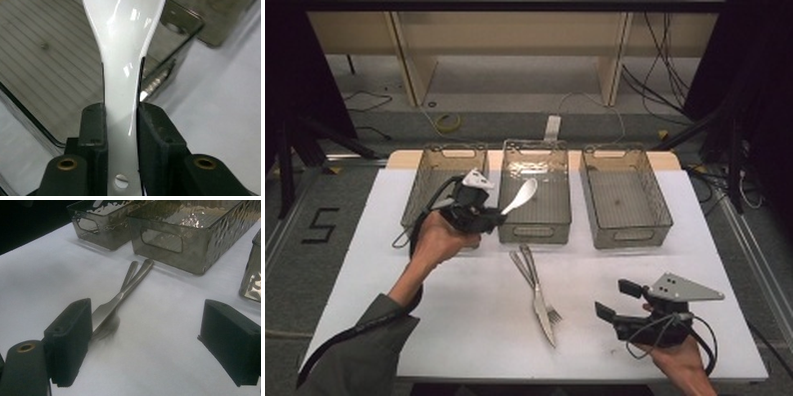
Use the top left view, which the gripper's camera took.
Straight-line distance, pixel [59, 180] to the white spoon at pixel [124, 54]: 5.2 centimeters.
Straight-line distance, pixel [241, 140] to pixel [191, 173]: 20.4 centimeters.
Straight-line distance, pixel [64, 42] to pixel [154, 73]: 14.0 centimeters.
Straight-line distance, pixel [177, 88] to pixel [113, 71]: 18.4 centimeters.
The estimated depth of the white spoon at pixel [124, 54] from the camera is 9.4 centimeters.
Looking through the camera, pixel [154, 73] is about 18.4 centimeters away.
